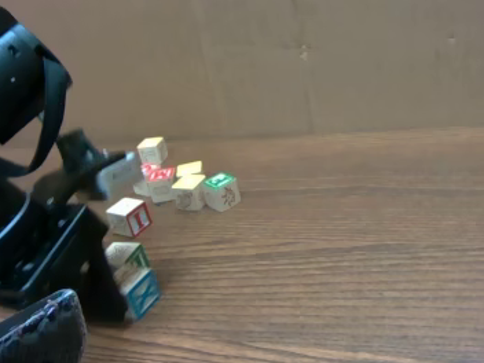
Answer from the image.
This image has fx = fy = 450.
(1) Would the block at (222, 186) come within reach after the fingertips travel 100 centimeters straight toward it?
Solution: Yes.
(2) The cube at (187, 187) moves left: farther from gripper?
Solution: Yes.
